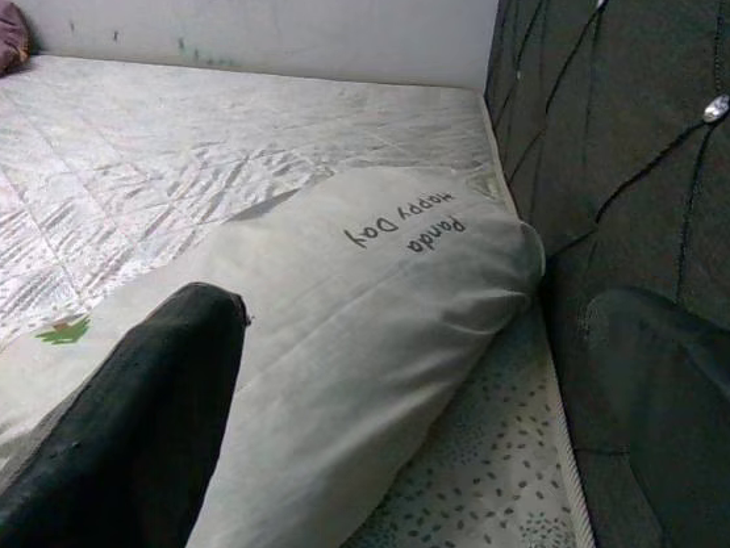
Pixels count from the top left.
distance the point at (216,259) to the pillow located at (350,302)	13 centimeters.
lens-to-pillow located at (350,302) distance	44 centimeters.
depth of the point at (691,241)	35 centimeters.
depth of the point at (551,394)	56 centimeters.
